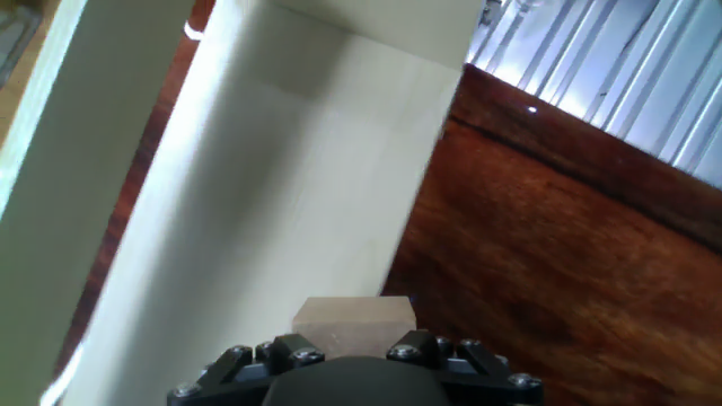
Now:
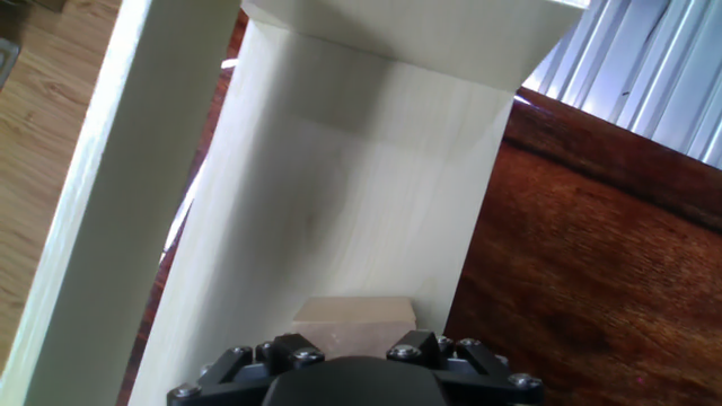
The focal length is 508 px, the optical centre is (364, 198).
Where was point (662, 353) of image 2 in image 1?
[622, 348]
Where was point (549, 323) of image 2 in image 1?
[514, 311]
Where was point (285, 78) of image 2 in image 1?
[254, 43]
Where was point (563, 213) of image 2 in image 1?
[534, 206]
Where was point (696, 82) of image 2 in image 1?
[672, 87]
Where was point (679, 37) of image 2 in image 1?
[658, 42]
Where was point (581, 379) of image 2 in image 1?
[541, 368]
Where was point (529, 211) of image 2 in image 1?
[501, 202]
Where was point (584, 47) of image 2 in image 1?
[565, 47]
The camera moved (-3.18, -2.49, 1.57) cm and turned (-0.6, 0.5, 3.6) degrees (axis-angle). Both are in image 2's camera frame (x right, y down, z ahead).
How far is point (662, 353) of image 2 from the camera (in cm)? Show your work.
Same point in image 1: (622, 348)
Lens distortion: small
Corrected for the turn = (622, 348) rotated by (0.6, -0.5, -3.6) degrees = (624, 325)
Parallax in x = 624 - 662 = -38 px
Pixels from centre = 624 - 364 = 260 px
Depth = (focal length * move right - pixels from centre * move ahead) / parallax = (508 * (-3.18) - 260 * 1.57) / (-38) = (-1615.44 - 408.2) / (-38) = -2023.64 / (-38) = 53.3 cm
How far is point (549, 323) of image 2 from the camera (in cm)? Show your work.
Same point in image 1: (514, 311)
Lens distortion: small
Corrected for the turn = (514, 311) rotated by (0.6, -0.5, -3.6) degrees = (515, 296)
Parallax in x = 515 - 549 = -34 px
Pixels from centre = 515 - 364 = 151 px
Depth = (focal length * move right - pixels from centre * move ahead) / parallax = (508 * (-3.18) - 151 * 1.57) / (-34) = (-1615.44 - 237.07) / (-34) = -1852.51 / (-34) = 54.5 cm
